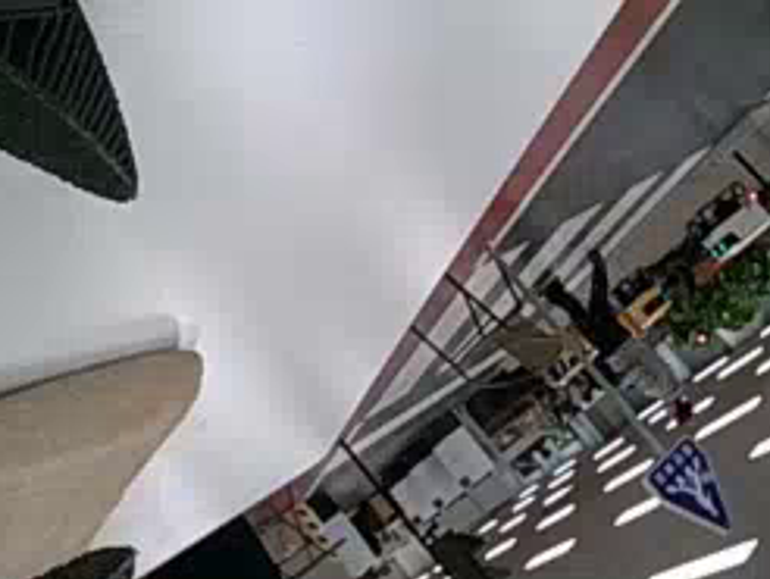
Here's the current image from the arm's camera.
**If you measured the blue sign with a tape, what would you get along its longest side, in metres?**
roughly 0.47 m

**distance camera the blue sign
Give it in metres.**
roughly 3.51 m

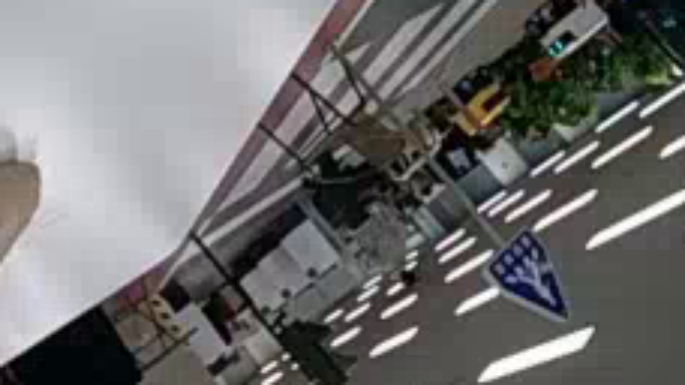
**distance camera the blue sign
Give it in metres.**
roughly 3.50 m

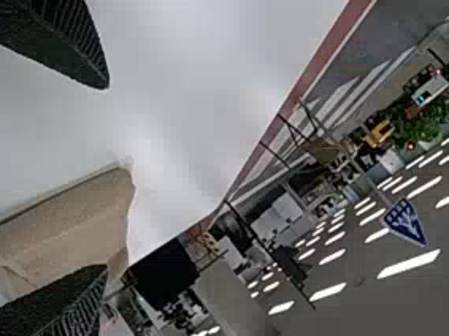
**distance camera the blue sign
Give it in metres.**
roughly 3.44 m

